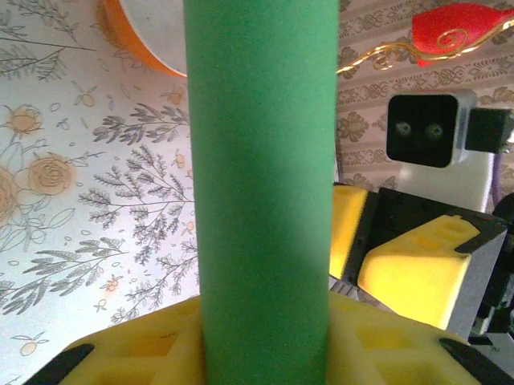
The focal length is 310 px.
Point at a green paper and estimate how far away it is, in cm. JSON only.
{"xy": [261, 56], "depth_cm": 4.9}
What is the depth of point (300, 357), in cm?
6.0
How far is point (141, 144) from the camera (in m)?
0.279
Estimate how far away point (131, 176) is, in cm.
27.0
